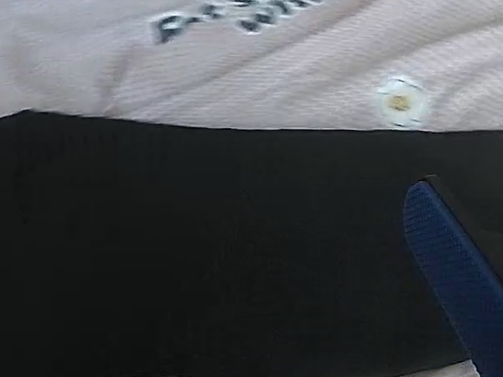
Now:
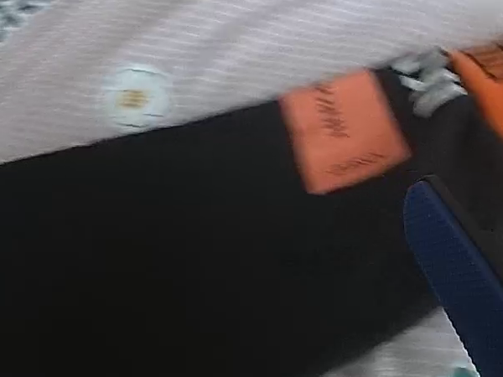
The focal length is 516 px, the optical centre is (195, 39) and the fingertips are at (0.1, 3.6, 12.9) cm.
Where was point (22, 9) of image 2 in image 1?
[290, 1]
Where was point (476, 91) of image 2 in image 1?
out of view
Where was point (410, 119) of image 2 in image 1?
out of view
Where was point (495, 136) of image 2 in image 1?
out of view
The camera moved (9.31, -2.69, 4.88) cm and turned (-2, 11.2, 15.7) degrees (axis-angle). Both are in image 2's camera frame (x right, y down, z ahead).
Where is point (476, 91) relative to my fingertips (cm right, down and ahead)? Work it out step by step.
Same point in image 1: out of view, so can't triangulate
Estimated depth ≈ 18.0 cm
Right of the camera ≈ 11.0 cm
Down from the camera ≈ 2.1 cm
From the fingertips = (right, down, depth) - fingertips = (11.0, 2.1, 18.0) - (0.1, 3.6, 12.9) = (10.9, -1.5, 5.1) cm
If I closed now, would that point be between the fingertips? no
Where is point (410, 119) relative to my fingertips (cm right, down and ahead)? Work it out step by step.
Same point in image 1: out of view, so can't triangulate
Estimated depth ≈ 19.6 cm
Right of the camera ≈ 8.7 cm
Down from the camera ≈ 3.3 cm
From the fingertips = (right, down, depth) - fingertips = (8.7, 3.3, 19.6) - (0.1, 3.6, 12.9) = (8.6, -0.3, 6.7) cm
If I closed now, would that point be between the fingertips? no
